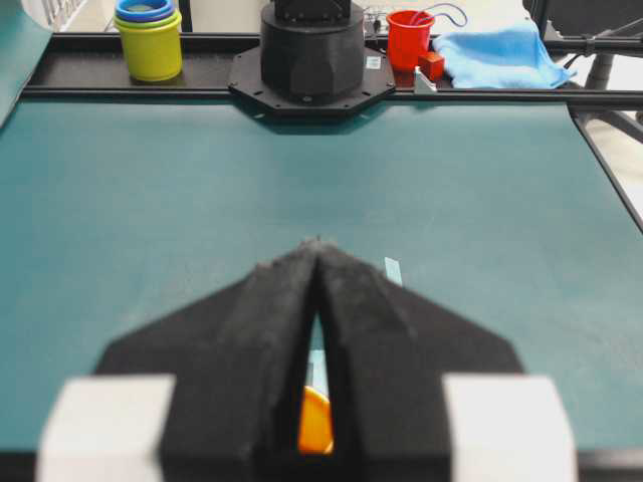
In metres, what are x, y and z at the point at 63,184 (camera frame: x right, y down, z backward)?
(-0.232, -0.050, -0.601)

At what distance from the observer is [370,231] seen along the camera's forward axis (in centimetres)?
54.6

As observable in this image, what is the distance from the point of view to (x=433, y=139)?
0.671 metres

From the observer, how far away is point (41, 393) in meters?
0.405

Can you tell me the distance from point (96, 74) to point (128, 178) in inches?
9.39

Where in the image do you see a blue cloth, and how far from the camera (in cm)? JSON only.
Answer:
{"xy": [497, 55], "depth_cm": 79.4}

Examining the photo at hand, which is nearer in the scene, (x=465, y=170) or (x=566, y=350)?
(x=566, y=350)

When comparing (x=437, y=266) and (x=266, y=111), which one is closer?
(x=437, y=266)

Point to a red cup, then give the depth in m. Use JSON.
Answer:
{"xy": [408, 39], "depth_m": 0.751}

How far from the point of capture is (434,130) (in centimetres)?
68.5

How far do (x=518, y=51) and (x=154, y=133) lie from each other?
0.456m

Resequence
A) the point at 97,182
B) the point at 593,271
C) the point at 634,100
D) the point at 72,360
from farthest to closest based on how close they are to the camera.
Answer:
the point at 634,100
the point at 97,182
the point at 593,271
the point at 72,360

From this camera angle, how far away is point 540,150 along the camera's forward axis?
654mm

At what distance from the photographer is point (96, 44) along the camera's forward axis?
84.2cm

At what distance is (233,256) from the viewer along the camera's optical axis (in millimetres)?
519

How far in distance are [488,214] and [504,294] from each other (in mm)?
103

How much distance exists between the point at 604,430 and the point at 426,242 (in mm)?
205

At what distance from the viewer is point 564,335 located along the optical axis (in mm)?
451

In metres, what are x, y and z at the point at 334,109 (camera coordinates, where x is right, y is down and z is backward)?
(0.025, -0.133, -0.669)
